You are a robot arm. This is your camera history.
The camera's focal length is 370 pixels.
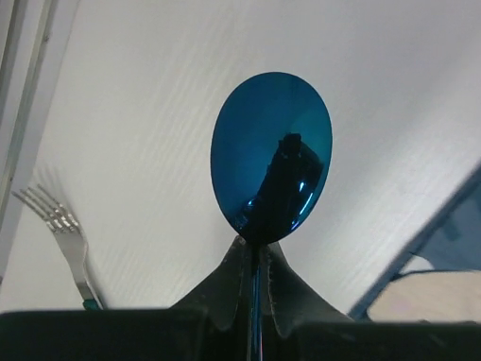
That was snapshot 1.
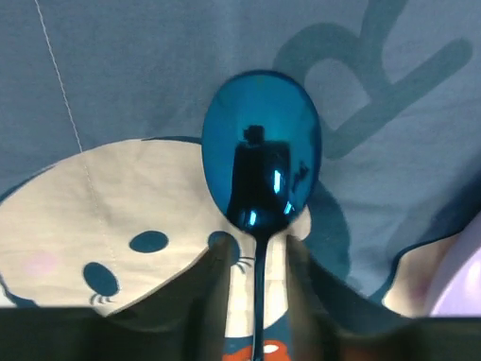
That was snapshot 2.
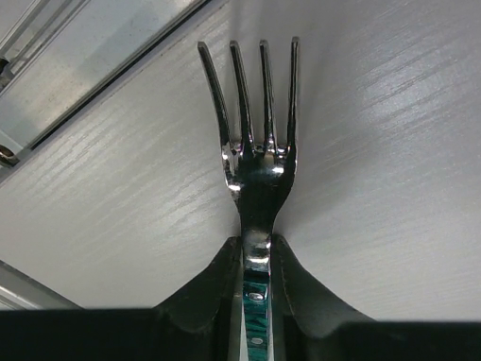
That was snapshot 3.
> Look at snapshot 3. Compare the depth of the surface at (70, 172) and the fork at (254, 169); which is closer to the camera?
fork at (254, 169)
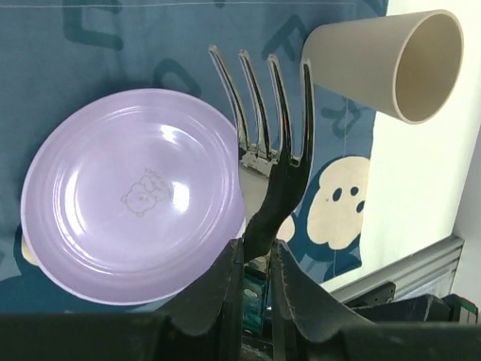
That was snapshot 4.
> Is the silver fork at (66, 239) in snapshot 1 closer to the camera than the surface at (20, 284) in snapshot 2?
No.
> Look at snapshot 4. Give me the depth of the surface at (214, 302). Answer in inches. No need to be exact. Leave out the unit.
3
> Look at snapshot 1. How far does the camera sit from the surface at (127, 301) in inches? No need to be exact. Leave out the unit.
11
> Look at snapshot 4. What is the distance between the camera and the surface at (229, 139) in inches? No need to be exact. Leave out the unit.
13
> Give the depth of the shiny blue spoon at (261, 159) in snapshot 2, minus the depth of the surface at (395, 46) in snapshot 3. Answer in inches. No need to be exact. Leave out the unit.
1
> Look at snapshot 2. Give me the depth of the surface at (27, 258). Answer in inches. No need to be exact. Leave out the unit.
6
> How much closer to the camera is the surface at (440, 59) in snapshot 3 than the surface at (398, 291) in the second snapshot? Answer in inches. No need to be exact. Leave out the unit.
3
